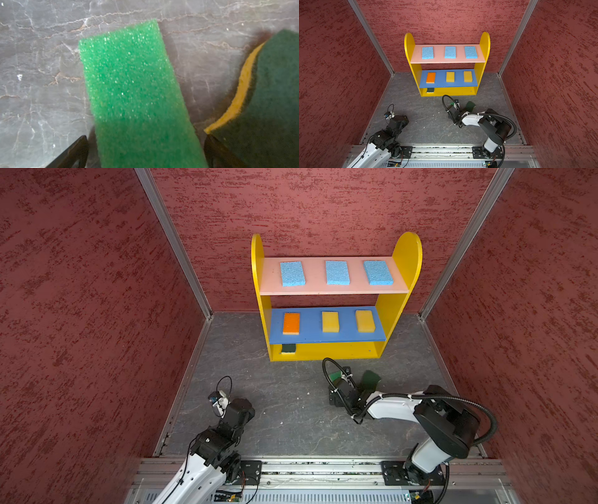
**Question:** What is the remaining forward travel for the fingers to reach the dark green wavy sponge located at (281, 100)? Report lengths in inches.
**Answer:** 0.3 inches

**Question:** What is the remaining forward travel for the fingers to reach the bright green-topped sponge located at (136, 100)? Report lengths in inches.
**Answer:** 0.3 inches

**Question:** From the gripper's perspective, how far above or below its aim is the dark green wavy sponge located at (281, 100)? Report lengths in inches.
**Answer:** 1.3 inches up

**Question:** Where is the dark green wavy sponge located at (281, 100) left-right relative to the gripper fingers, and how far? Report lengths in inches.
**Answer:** 4.0 inches right

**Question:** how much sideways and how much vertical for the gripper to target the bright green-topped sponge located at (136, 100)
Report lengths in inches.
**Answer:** 0.2 inches left, 1.3 inches up

